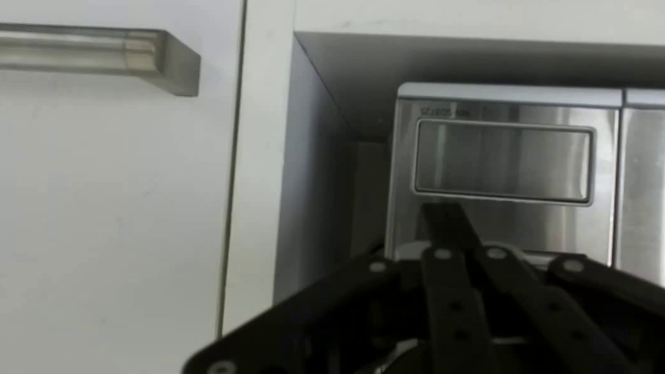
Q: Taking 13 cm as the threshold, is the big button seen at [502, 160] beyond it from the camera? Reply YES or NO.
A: YES
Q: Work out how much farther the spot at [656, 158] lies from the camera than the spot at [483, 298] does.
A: Seen from the camera, the spot at [656, 158] lies further off than the spot at [483, 298] by about 5.9 cm.
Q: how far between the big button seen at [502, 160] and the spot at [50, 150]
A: Between the big button seen at [502, 160] and the spot at [50, 150], the distance is 17.9 cm.
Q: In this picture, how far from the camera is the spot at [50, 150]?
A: The photo places the spot at [50, 150] at a depth of 19.0 cm.
